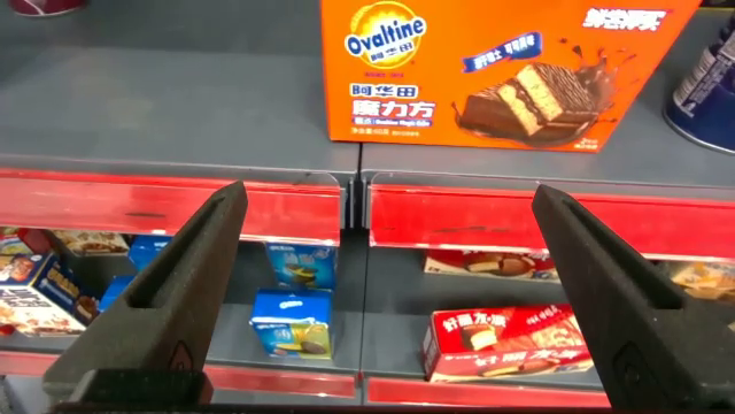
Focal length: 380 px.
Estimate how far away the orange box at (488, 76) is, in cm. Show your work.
Real span ≈ 17.4 cm
Edges: (324, 76), (649, 76)
Span in pixels = 649 - 324 = 325 px
Depth = focal length · real span / span in pixels = 380 · 17.4 / 325 = 20.3 cm
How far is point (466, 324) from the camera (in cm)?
47.5
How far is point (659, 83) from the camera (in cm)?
29.0
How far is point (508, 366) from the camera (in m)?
0.490
